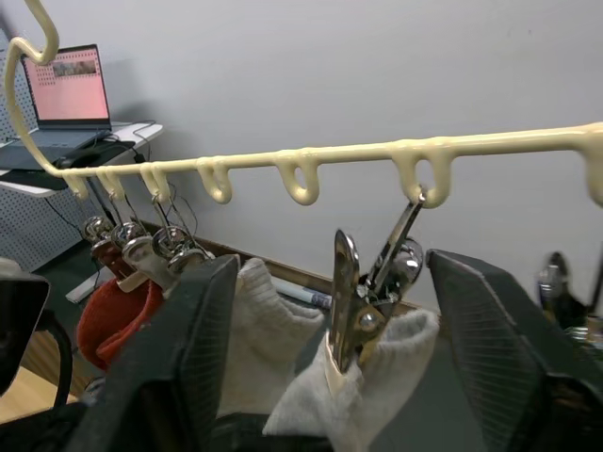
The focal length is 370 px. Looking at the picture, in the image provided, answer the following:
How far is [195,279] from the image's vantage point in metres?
0.08

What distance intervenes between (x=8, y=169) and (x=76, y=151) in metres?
0.17

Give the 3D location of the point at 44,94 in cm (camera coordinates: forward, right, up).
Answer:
(107.8, -76.3, 38.4)

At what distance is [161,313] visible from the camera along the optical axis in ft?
0.24

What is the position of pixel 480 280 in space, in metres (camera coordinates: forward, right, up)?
(0.077, 0.037, -0.012)

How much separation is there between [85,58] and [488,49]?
98.2 cm

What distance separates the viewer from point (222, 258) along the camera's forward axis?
9.7 centimetres

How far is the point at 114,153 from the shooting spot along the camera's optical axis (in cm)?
91.2

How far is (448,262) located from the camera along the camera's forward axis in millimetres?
96

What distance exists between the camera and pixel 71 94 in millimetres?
1040

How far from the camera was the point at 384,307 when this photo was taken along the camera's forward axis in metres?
0.10

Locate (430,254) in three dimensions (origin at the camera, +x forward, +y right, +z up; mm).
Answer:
(98, 34, -8)

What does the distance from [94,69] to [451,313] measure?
115.9 cm

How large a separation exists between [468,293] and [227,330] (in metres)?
0.06

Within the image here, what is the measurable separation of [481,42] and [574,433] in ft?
2.41

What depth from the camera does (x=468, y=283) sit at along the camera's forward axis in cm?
8.2

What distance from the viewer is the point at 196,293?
0.08 m
